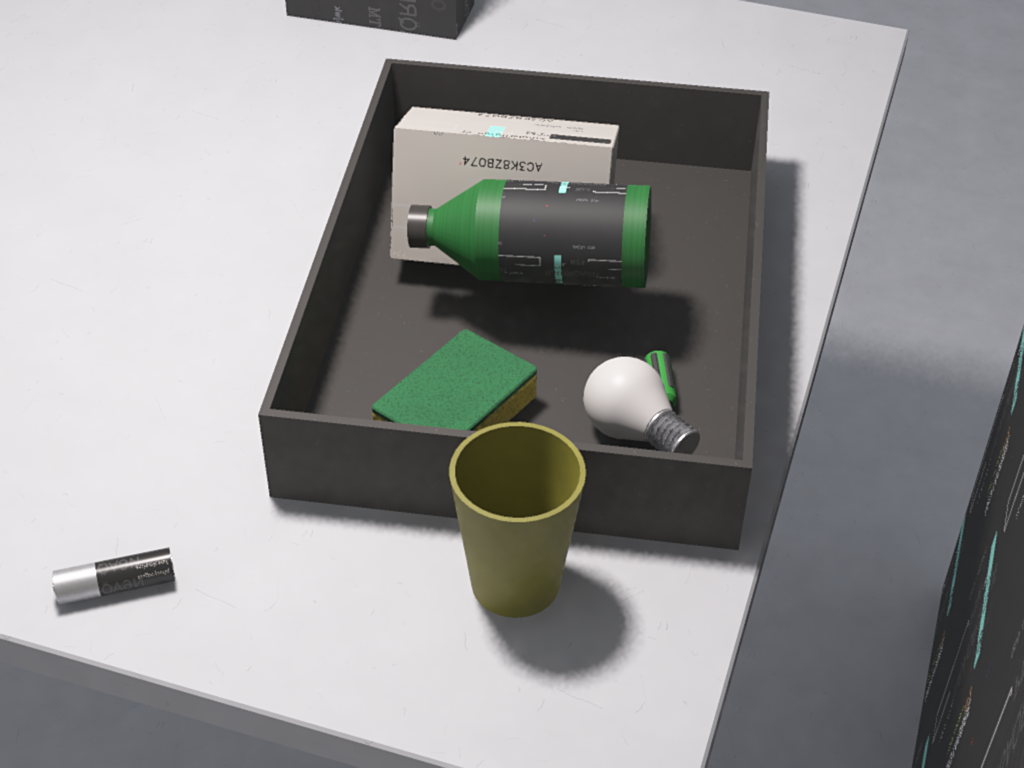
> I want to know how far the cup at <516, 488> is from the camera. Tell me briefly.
973 mm.
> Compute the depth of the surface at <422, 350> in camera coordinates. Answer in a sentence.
The surface at <422, 350> sits about 1133 mm away.
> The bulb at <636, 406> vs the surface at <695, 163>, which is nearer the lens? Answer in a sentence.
It's the bulb at <636, 406>.
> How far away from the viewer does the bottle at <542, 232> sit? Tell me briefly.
1074 mm, roughly.
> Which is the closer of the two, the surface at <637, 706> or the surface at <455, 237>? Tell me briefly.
The surface at <637, 706>, I think.
